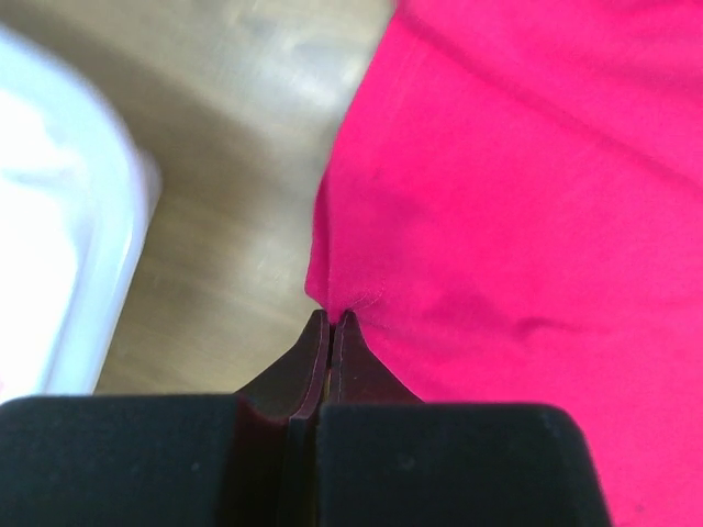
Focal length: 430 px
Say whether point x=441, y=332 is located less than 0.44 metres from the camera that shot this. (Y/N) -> Y
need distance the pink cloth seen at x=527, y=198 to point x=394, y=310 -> It comes to 0.087 metres.
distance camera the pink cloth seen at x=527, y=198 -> It's roughly 0.213 metres from the lens.
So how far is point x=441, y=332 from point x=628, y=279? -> Somewhere around 0.102 metres.
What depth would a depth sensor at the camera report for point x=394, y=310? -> Estimated at 0.225 metres.
